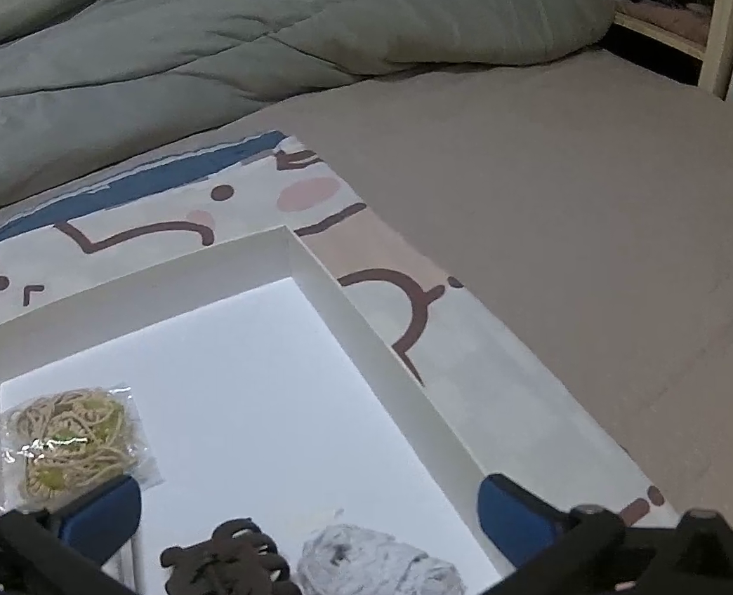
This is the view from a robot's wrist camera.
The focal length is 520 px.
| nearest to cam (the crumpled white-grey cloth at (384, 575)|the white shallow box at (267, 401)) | crumpled white-grey cloth |
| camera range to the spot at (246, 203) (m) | 0.520 |
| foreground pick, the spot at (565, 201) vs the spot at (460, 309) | spot at (460, 309) |
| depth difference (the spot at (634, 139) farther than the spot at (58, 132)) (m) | 0.110 |
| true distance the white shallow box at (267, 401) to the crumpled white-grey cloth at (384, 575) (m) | 0.158 |
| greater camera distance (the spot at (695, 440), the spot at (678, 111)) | spot at (678, 111) |
